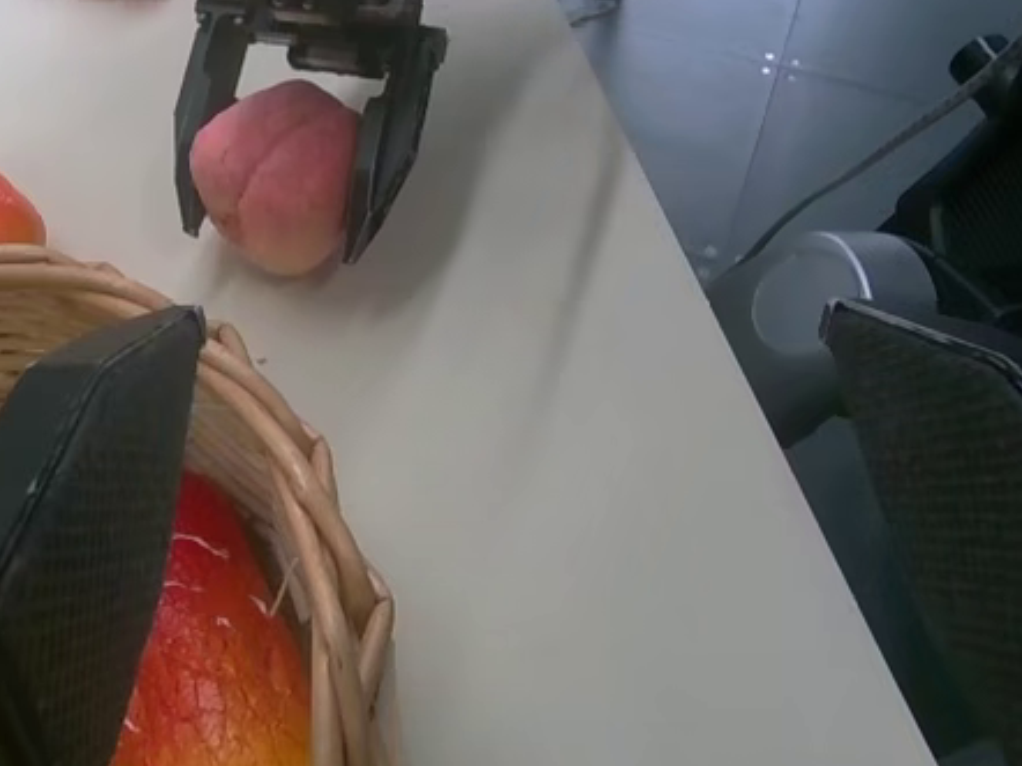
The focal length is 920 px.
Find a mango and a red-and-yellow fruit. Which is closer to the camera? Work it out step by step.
Mango: at (276, 158), depth ≈ 29.0 cm
Red-and-yellow fruit: at (213, 739), depth ≈ 18.2 cm
Depths: 18.2 < 29.0
Closer to the camera: red-and-yellow fruit
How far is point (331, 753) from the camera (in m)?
0.134
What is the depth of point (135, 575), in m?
0.077
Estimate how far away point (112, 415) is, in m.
0.074
